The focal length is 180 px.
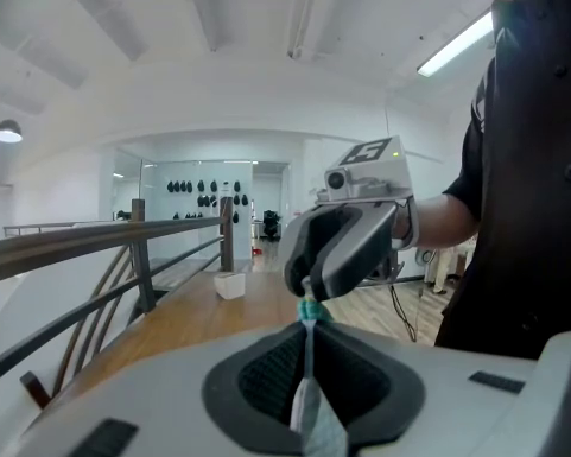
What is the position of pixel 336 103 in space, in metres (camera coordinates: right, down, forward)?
(0.690, -1.802, 2.196)

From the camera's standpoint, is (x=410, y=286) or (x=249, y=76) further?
(x=410, y=286)

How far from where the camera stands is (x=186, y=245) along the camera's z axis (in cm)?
403.8

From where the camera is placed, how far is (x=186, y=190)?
3985 mm

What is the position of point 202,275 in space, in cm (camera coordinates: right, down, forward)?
(-43.7, 24.5, 88.5)

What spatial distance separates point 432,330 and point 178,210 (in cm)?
508.1

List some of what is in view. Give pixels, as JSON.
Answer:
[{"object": "teal zipper", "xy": [311, 315]}]

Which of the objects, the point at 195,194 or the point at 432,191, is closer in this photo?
the point at 432,191

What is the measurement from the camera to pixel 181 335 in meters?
0.415

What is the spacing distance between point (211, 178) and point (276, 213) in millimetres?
3228

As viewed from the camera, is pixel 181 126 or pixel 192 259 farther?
pixel 192 259

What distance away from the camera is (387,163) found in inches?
5.62

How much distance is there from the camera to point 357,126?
2229 millimetres

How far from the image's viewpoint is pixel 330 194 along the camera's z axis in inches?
7.04

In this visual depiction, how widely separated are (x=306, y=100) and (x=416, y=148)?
6.146ft

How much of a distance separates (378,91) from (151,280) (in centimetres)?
350.9

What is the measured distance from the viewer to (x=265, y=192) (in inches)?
270.08

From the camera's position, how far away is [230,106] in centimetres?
211.1
